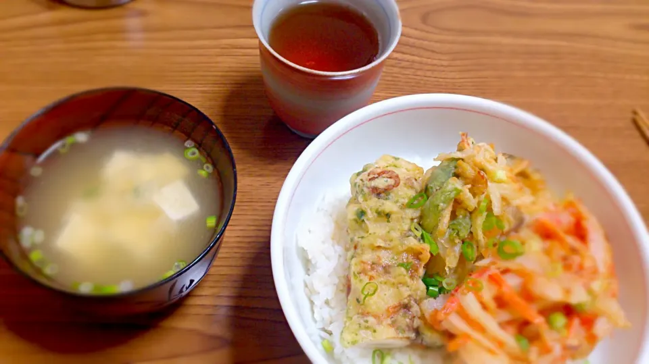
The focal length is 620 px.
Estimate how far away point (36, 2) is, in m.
0.388
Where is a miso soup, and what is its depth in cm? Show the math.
Location: (117, 209)
Endpoints: (20, 231), (219, 185)
Apparent size = sqrt((219 - 20)^2 + (231 - 185)^2) = 204 px
Real size: about 9.6 cm
Distance from the camera = focal length * real size / apparent size = 620 * 9.6 / 204 = 29.2 cm
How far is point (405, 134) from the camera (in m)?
0.339
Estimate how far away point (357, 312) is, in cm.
27.0
